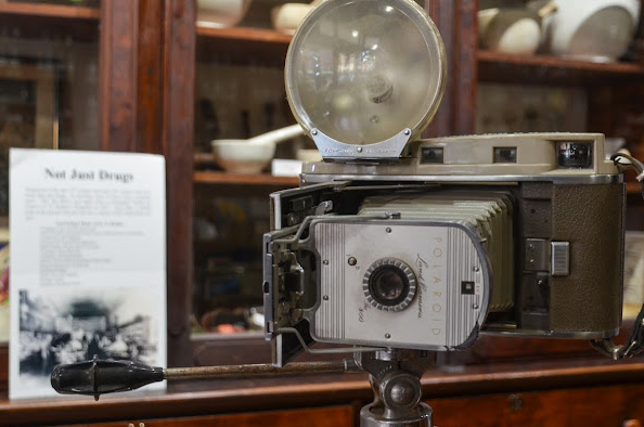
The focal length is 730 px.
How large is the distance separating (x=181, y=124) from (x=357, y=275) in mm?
769

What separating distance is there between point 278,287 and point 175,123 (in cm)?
75

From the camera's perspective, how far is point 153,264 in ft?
4.10

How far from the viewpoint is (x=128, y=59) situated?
129cm

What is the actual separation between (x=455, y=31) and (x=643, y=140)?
51cm

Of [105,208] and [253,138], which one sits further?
[253,138]

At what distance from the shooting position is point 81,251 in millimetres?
1203

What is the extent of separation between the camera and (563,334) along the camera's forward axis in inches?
29.3

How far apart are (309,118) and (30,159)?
0.63 meters

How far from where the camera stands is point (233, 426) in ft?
4.05

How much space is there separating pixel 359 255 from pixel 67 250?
716 millimetres

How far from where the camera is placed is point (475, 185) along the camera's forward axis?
772 millimetres

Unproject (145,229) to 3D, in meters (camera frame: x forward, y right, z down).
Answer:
(1.25, -0.31, 0.03)

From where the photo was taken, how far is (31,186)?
1181 mm

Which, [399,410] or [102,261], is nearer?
[399,410]

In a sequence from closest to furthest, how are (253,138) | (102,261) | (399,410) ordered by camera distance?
1. (399,410)
2. (102,261)
3. (253,138)

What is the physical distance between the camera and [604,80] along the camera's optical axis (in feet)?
5.39

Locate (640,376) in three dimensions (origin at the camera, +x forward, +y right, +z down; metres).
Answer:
(1.50, 0.64, 0.33)

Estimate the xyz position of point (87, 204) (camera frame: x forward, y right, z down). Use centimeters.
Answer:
(121, -40, -2)

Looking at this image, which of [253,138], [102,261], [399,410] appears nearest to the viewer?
[399,410]

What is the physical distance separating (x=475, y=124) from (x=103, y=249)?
31.2 inches

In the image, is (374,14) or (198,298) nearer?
(374,14)

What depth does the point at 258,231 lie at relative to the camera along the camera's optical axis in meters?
1.48
